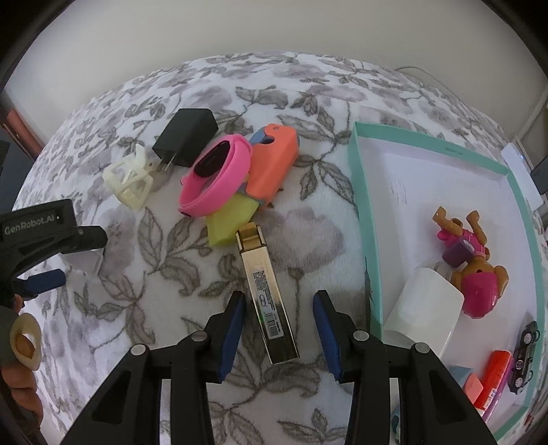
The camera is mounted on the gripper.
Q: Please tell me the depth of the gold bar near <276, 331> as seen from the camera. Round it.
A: Approx. 10 cm
